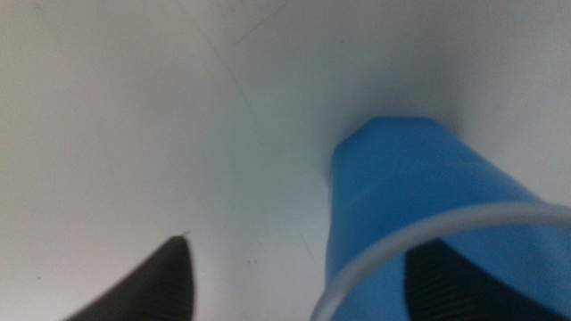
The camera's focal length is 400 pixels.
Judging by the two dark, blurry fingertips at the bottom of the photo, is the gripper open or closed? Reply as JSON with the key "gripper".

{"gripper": "open"}

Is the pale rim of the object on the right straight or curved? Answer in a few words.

Curved, like an arc

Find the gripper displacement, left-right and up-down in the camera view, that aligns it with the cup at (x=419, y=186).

Right: 3.7 centimetres, up: 1.7 centimetres.

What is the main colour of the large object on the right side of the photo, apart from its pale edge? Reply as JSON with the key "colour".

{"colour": "blue"}

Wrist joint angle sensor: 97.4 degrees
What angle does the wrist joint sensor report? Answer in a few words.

97.4 degrees

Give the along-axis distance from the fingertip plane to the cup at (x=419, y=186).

1.3 centimetres.

